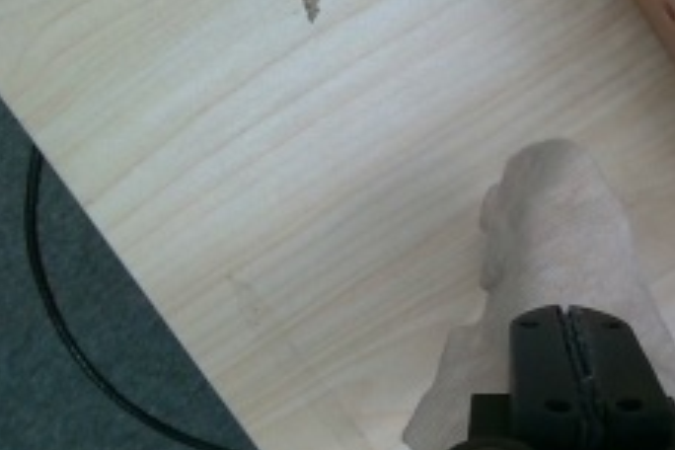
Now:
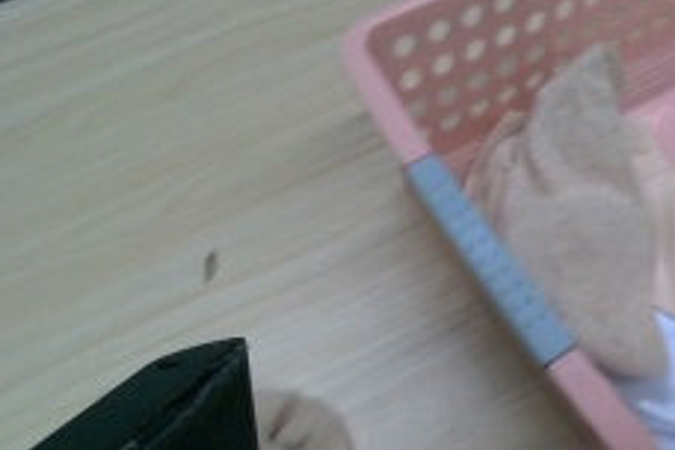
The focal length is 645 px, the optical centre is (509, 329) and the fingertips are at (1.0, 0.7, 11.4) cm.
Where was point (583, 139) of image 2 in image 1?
out of view
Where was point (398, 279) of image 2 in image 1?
[547, 7]
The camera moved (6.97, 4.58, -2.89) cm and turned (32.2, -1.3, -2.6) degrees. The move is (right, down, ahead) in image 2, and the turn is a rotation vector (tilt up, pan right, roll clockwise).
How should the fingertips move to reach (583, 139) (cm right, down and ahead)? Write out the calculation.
Same point in image 1: out of view, so can't triangulate
Depth by eye ~ 25.8 cm
Right of the camera = (x - centre x) * depth / focal length = (583 - 509) * 25.8 / 645 = 3.0 cm
Down from the camera = (y - centre y) * depth / focal length = (139 - 329) * 25.8 / 645 = -7.6 cm
Offset = (right, down, depth) - fingertips = (3.0, -7.6, 25.8) - (1.0, 0.7, 11.4) = (2.0, -8.3, 14.4) cm
If I closed now, would that point be between the fingertips? no
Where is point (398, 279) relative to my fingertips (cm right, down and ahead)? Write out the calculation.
Same point in image 1: (547, 7)
Lens distortion: small
With the camera's turn undone = (547, 7) rotated by (-32.2, 1.3, 2.6) degrees = (563, 395)
Shift in x = 563 - 398 = 165 px
Pixels from centre = 563 - 509 = 54 px
Depth = (focal length * move right - pixels from centre * move ahead) / shift = (645 * 6.97 - 54 * (-2.89)) / 165 = (4495.65 - (-156.06)) / 165 = 4651.71 / 165 = 28.2 cm
Right of the camera = (x - centre x) * depth / focal length = (398 - 509) * 28.2 / 645 = -4.9 cm
Down from the camera = (y - centre y) * depth / focal length = (279 - 329) * 28.2 / 645 = -2.2 cm
Offset = (right, down, depth) - fingertips = (-4.9, -2.2, 28.2) - (1.0, 0.7, 11.4) = (-5.9, -2.9, 16.8) cm
If I closed now, would that point be between the fingertips? no
